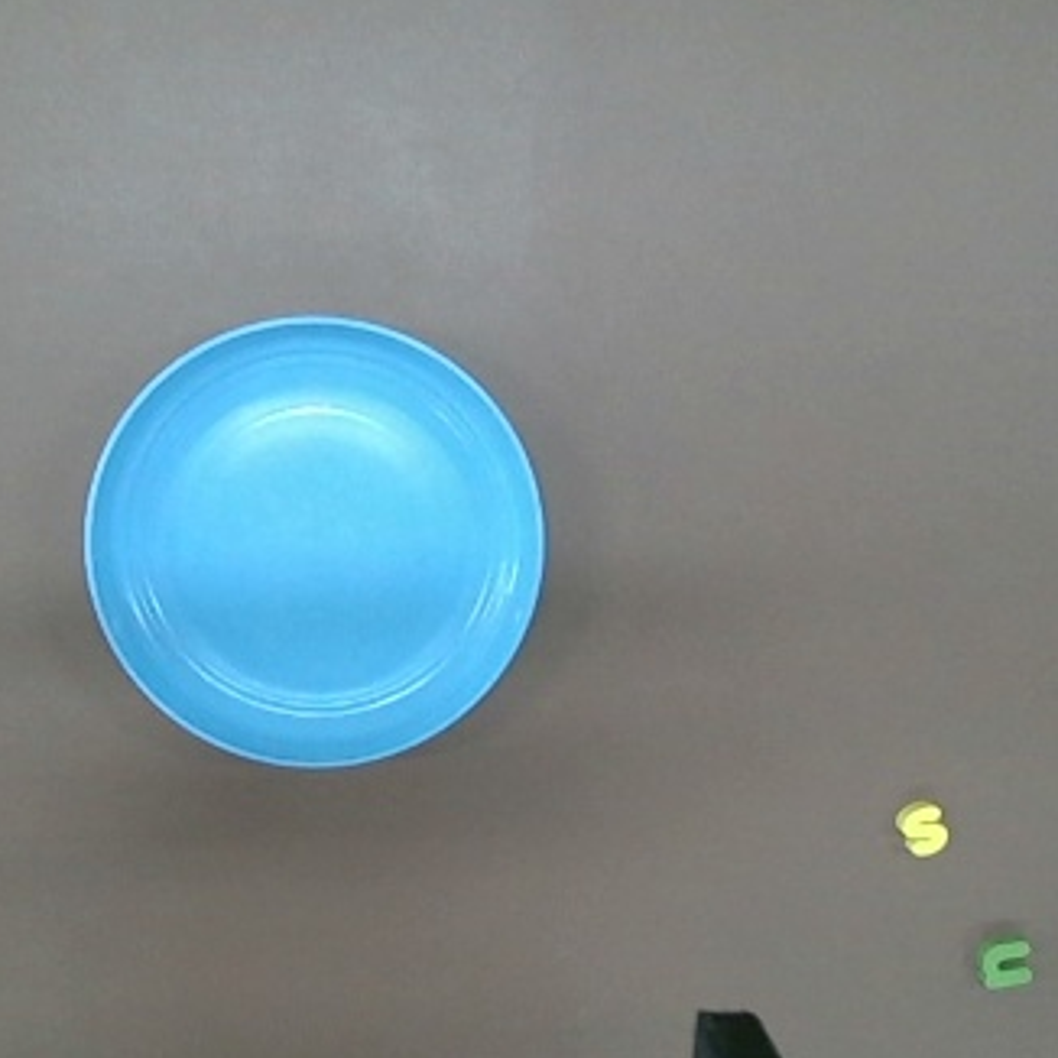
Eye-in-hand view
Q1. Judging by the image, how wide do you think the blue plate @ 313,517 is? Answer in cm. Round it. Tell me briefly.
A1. From the image, the width of the blue plate @ 313,517 is estimated at 20 cm.

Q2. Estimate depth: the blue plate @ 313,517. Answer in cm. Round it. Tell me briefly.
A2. The blue plate @ 313,517 sits 56 cm from the camera.

